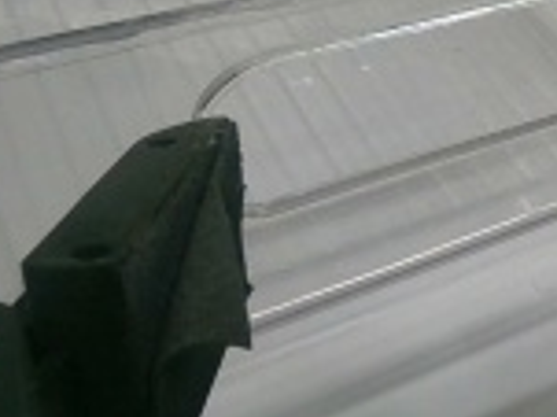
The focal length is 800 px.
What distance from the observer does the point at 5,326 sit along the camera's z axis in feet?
0.253

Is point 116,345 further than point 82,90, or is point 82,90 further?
point 82,90

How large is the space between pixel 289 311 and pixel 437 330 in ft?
0.098

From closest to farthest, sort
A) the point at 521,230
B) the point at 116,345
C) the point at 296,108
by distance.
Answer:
the point at 116,345 → the point at 521,230 → the point at 296,108

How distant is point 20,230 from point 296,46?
4.4cm

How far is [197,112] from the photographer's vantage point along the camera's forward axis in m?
0.101

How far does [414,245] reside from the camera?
17.1 centimetres

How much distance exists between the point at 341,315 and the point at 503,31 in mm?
102

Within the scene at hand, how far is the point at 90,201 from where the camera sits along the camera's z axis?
8.6 cm

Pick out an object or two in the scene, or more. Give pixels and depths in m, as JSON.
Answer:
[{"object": "handle cutout", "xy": [444, 94], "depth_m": 0.200}]

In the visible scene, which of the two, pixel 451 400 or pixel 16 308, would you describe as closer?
pixel 16 308

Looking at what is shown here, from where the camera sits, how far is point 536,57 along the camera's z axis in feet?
0.683

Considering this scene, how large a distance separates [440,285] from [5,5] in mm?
133

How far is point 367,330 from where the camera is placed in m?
0.159

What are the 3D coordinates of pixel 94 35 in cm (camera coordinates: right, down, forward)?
(-2.0, -1.9, 9.3)

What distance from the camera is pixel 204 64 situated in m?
0.102

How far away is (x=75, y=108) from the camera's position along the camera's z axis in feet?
0.326

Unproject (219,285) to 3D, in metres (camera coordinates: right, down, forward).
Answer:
(-0.006, 0.009, 0.097)
